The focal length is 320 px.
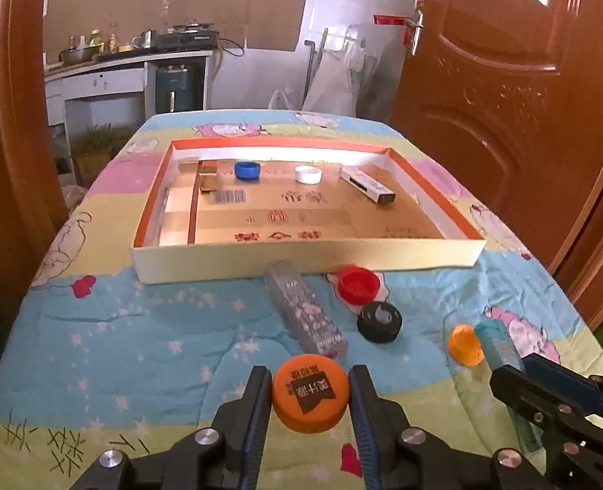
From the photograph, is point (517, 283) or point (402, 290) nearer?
point (402, 290)

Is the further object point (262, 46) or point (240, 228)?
point (262, 46)

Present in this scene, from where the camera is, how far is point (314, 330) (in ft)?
0.60

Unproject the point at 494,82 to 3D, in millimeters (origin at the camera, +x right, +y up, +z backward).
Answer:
(476, 435, -638)

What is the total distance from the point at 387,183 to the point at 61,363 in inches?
15.57

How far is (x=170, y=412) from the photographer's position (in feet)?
0.47

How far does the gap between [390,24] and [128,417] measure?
1.87 m

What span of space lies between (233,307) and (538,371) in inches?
7.69

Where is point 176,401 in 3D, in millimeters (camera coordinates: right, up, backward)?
(-69, -82, -150)

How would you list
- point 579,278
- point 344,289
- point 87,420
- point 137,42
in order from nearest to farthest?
point 87,420 < point 344,289 < point 579,278 < point 137,42

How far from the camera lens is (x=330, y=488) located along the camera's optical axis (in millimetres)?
123

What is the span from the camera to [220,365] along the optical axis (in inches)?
6.85

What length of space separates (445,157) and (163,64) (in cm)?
148.9

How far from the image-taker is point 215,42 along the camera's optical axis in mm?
1370

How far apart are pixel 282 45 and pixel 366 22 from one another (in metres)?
0.61

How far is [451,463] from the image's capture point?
0.06 metres

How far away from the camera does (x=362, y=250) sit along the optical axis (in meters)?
0.24

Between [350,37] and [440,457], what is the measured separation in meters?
2.38

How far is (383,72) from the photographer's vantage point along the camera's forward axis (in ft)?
5.07

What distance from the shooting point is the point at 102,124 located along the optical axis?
1.66m

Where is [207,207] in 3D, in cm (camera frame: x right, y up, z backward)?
(-9.0, 3.7, -29.9)

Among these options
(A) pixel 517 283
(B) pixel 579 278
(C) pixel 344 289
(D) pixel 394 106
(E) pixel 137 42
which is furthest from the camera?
(E) pixel 137 42
